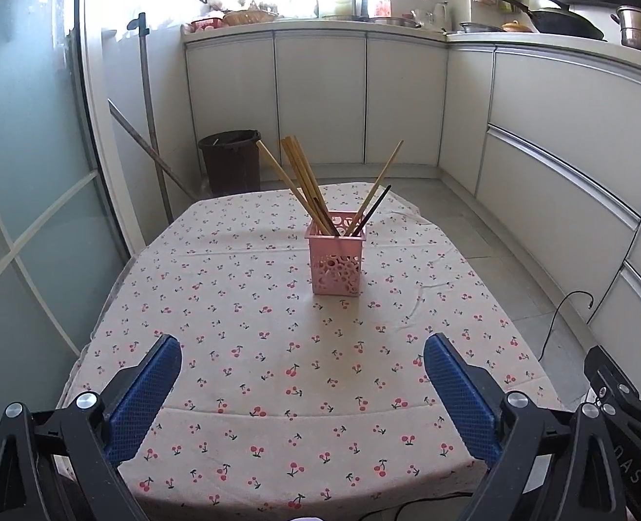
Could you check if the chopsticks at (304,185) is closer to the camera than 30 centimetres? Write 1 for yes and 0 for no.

0

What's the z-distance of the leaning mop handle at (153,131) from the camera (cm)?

66.1 centimetres.

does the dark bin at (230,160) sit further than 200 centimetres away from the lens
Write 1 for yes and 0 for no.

0

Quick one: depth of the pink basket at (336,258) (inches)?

15.4 inches.

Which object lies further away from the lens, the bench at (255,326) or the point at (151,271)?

The point at (151,271).

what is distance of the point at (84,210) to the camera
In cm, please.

38.4 centimetres.

